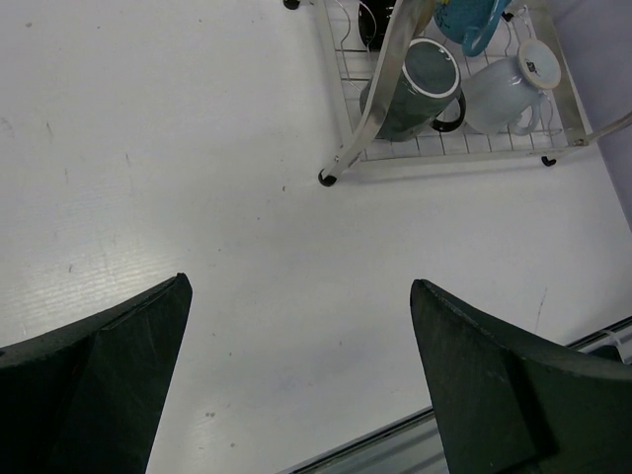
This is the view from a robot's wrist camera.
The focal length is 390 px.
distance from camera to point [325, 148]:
0.511 m.
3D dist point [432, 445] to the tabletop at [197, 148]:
0.463 m.
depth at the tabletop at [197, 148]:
0.464 m.
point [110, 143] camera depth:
0.438 m.
